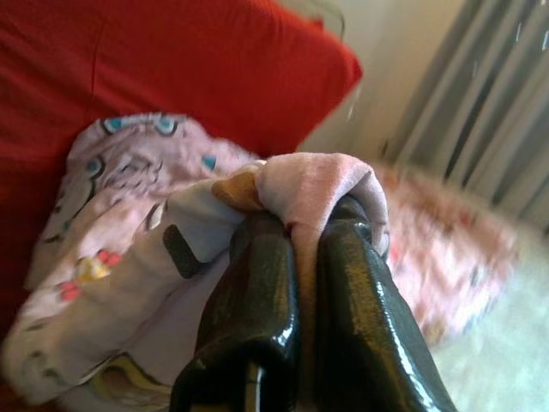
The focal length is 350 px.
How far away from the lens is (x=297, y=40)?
2.591 feet

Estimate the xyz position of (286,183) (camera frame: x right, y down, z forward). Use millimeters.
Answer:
(3, -5, 86)

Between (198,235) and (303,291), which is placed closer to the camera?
(303,291)

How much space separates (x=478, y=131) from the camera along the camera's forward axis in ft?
4.59

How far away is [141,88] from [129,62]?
0.07m

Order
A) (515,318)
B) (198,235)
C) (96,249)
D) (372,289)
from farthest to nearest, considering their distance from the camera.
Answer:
(515,318), (96,249), (198,235), (372,289)

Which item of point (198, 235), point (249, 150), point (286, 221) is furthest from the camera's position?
point (249, 150)

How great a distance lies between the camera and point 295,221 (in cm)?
7.7

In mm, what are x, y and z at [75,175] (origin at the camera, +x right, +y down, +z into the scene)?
(-398, -54, 694)

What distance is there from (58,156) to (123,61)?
9.65 inches

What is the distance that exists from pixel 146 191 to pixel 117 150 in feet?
0.37

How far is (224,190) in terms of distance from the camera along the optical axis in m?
0.10

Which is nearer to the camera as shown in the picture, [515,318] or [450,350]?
[450,350]

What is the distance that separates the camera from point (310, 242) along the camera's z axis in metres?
0.07

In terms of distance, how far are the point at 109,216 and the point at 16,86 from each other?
0.26m

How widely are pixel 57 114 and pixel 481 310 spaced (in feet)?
3.17

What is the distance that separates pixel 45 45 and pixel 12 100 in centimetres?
11.7

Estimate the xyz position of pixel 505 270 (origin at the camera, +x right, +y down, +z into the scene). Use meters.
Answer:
(0.624, 0.183, 0.906)

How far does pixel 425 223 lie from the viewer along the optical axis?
997 millimetres

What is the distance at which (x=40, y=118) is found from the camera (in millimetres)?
629

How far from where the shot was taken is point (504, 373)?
62.7 cm

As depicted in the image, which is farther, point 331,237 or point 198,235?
point 198,235

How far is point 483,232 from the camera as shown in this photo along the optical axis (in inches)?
40.68
